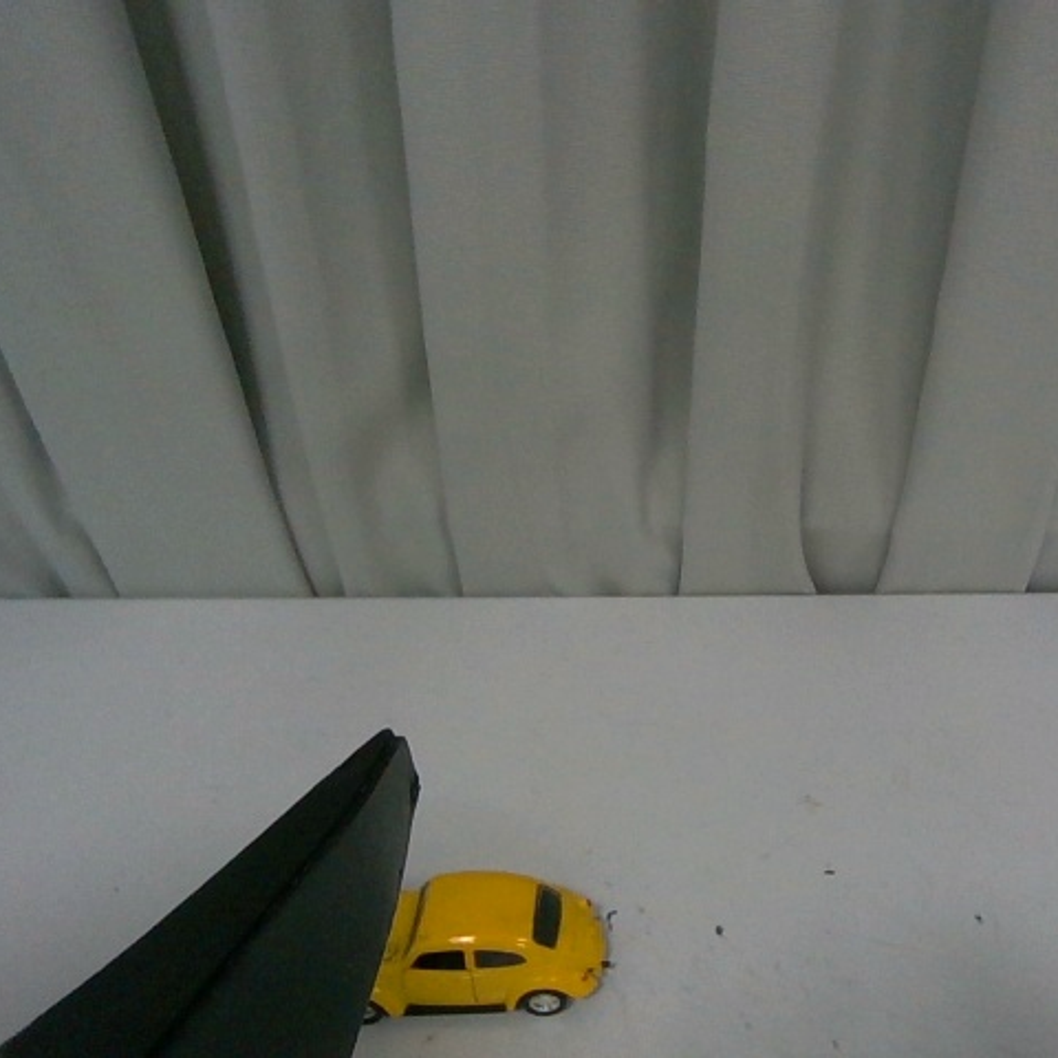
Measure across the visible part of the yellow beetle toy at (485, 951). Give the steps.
Real size ~ 5.2 cm
Endpoints: (481, 870), (488, 1011)
Apparent size = sqrt((488 - 481)**2 + (1011 - 870)**2) = 141 px
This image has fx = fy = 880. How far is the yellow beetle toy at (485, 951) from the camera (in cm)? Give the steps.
Distance = focal length * real size / apparent size = 880 * 5.2 / 141 = 32.5 cm
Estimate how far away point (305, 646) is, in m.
0.536
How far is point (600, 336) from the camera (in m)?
0.454
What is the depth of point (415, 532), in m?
0.551
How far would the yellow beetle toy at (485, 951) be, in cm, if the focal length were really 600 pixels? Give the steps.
Distance = focal length * real size / apparent size = 600 * 5.2 / 141 = 22.1 cm
